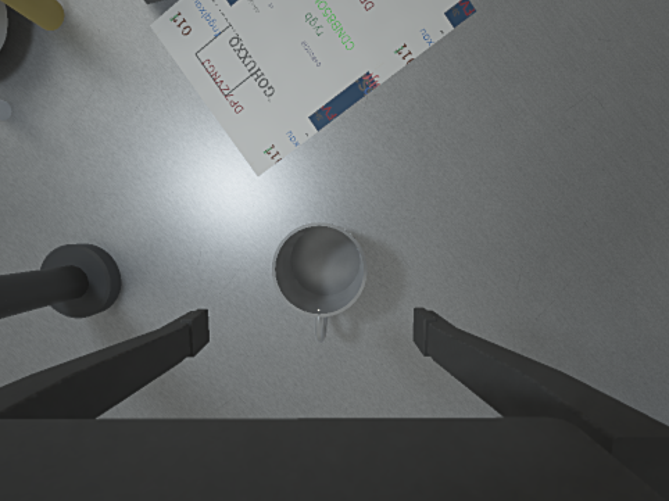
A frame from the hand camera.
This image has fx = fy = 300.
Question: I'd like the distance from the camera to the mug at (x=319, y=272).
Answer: 35.2cm

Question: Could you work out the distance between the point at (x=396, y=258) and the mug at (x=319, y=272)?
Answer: 9.1cm

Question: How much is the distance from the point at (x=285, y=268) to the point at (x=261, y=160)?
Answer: 13.2cm

